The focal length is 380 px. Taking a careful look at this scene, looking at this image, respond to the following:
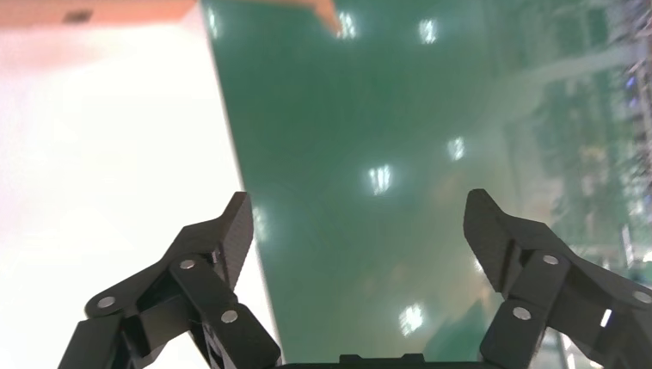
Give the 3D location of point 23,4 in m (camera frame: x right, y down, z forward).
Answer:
(-0.203, -0.121, 0.257)

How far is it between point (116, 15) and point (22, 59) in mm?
74

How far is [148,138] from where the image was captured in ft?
1.045

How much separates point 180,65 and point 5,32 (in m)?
0.118

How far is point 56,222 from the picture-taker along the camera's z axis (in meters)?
0.274

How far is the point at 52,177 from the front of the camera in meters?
0.274

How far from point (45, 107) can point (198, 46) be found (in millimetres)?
136

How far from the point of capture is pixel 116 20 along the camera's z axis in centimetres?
30.6

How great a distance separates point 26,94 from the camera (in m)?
0.268

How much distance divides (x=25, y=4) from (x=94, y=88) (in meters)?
0.064

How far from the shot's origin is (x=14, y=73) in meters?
0.265

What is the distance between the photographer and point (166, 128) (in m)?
0.329

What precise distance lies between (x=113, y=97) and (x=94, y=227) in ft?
0.339

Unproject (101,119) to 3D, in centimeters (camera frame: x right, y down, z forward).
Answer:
(-17.5, -5.0, 29.7)

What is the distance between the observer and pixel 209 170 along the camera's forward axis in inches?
13.80

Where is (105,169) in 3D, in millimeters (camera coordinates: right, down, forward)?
(-171, -12, 296)

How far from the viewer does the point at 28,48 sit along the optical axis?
27.1cm

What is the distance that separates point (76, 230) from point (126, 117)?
9.5 centimetres
